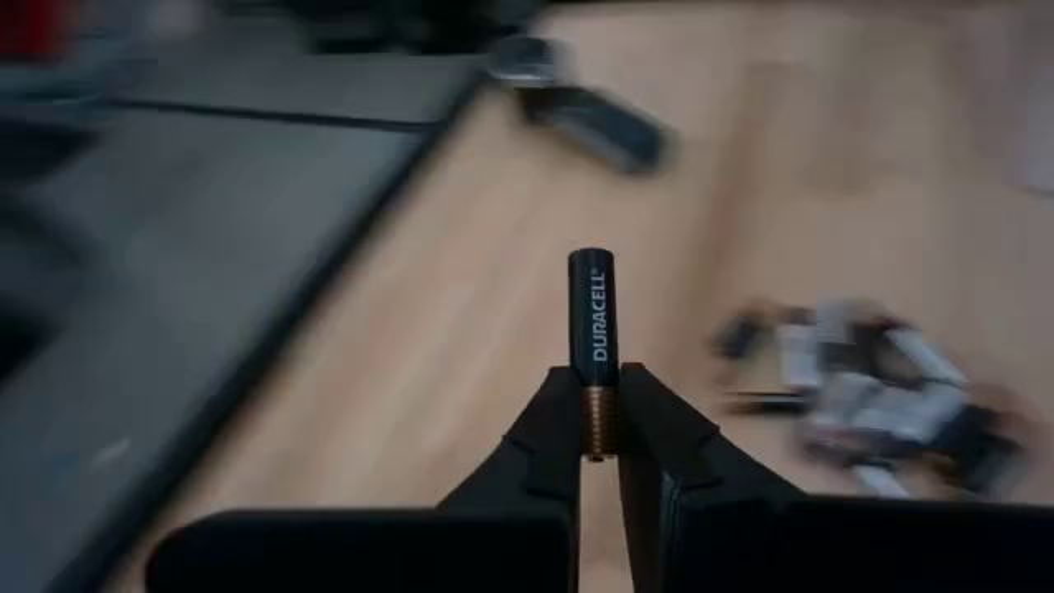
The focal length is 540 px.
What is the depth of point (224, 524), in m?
0.035
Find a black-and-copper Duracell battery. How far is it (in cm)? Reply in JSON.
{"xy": [590, 262], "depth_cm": 10.9}
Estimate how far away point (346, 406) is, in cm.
34.2
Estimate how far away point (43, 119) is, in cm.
296.5
